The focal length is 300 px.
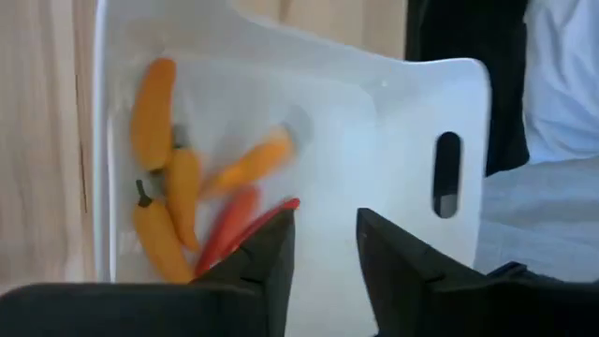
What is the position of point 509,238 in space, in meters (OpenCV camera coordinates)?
(1.117, 0.361, 1.612)

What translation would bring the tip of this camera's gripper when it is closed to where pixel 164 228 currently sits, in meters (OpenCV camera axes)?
(-0.075, 0.008, 0.033)

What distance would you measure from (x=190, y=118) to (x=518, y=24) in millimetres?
488

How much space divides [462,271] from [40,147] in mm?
158

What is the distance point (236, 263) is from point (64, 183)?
11.2 centimetres

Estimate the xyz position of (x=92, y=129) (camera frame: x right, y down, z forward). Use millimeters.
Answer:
(-93, -18, 134)

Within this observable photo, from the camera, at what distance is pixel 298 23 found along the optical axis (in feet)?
0.625

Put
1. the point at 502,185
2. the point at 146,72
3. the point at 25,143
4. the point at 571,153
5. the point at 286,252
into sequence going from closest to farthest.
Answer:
the point at 286,252, the point at 25,143, the point at 146,72, the point at 571,153, the point at 502,185

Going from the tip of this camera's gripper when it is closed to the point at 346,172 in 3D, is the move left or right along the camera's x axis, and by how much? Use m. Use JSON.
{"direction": "right", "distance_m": 0.023}

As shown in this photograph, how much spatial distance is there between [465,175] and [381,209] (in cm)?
6.5

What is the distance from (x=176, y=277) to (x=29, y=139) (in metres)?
0.085

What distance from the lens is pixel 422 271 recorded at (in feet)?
0.203

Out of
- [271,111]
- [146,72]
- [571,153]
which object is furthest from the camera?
[571,153]

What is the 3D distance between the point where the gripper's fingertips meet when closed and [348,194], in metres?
0.119

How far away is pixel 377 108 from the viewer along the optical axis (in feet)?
0.757

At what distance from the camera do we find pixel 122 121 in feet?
0.461

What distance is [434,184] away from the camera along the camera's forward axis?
20.7cm

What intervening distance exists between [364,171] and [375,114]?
0.146ft

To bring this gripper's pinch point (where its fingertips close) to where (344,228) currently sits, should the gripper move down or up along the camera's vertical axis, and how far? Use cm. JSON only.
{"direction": "down", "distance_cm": 2.4}

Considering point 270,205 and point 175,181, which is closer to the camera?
point 175,181

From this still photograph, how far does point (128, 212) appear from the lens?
0.478 ft

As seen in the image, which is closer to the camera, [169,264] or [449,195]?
[169,264]

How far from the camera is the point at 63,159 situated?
0.424ft

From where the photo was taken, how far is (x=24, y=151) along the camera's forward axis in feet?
0.399

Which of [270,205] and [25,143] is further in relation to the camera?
[270,205]

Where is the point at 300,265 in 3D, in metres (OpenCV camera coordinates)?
(0.000, 0.063, 0.203)

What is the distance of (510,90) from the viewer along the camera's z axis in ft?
1.460
